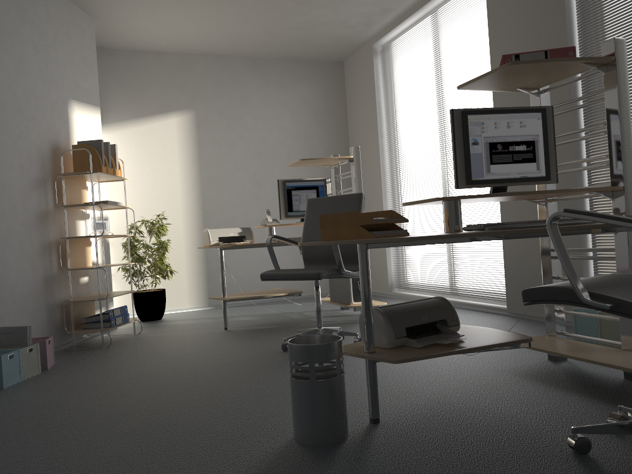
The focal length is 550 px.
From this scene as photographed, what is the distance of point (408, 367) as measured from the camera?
306 centimetres

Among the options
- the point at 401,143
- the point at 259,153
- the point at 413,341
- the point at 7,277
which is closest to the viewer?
the point at 413,341

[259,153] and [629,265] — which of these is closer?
[629,265]

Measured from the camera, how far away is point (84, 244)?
4.73 meters

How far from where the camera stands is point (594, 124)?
3.74 m

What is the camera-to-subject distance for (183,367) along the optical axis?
3441mm

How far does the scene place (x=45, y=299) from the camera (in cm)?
423

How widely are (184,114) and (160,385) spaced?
4.11m

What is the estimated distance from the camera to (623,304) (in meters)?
1.55

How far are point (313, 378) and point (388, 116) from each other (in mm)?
4944

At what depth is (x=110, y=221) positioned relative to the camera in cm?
609

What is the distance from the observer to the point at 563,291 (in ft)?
5.57

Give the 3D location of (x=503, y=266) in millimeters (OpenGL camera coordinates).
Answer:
(1578, -244, -4652)

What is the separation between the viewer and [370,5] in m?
5.45

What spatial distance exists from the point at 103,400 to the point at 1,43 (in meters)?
2.72

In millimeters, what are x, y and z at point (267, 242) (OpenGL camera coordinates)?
(-338, -37, -3840)

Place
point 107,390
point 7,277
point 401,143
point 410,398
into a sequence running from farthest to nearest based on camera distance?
point 401,143 → point 7,277 → point 107,390 → point 410,398

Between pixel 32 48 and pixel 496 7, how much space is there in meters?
3.67

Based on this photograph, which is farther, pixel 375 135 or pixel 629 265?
pixel 375 135

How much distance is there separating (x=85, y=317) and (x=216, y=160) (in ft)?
8.41

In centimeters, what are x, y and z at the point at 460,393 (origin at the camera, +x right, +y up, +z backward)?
(65, -71, -250)

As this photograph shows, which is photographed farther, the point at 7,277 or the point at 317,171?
the point at 317,171

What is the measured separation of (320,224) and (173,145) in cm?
440
